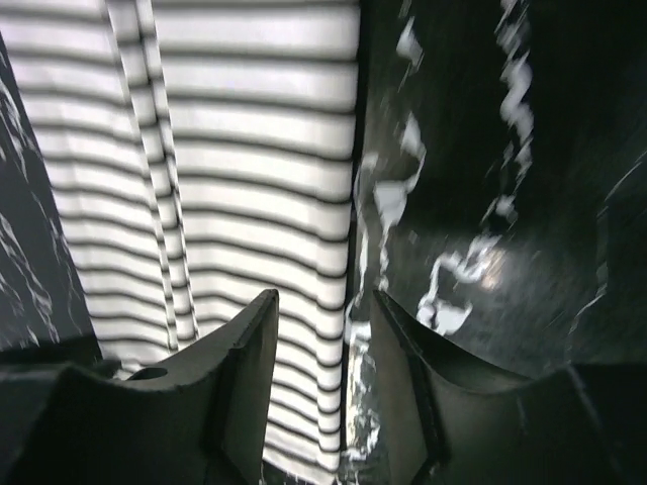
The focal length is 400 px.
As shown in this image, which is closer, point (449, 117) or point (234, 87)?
point (449, 117)

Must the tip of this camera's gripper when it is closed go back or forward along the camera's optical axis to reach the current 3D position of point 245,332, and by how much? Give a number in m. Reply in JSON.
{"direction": "back", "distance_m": 0.049}

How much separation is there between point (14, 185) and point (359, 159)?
0.26 metres

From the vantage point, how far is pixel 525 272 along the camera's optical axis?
16.1 cm

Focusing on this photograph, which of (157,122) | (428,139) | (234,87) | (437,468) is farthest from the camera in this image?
(157,122)

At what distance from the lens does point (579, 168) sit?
138 mm

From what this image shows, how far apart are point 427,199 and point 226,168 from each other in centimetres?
9.9

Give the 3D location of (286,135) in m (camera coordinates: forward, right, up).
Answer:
(0.176, -0.018, 0.049)

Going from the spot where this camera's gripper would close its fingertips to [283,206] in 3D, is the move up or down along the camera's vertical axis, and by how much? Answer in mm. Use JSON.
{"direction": "up", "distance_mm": 39}

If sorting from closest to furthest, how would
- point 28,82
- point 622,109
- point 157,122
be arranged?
point 622,109
point 157,122
point 28,82

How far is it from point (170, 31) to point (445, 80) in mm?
124

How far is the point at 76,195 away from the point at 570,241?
27.4cm

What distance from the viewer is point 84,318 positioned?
1.048ft

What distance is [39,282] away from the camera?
322 millimetres

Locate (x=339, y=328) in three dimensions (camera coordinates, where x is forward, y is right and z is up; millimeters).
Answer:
(209, 6, -43)

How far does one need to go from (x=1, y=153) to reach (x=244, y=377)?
0.29 m

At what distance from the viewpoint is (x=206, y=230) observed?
0.22m

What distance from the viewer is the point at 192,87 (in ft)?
0.61

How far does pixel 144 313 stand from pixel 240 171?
0.479ft

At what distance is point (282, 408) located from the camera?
0.26 m

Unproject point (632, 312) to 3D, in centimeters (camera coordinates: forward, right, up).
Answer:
(15.1, 11.8, -2.5)

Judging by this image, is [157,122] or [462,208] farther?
[157,122]

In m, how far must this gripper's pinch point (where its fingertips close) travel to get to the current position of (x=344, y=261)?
0.04

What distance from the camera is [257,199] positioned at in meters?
0.20

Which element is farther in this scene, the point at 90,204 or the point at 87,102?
the point at 90,204

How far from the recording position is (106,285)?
27.9 cm

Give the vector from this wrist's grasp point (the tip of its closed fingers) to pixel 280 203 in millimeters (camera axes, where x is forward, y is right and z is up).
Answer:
(44, -21, 41)
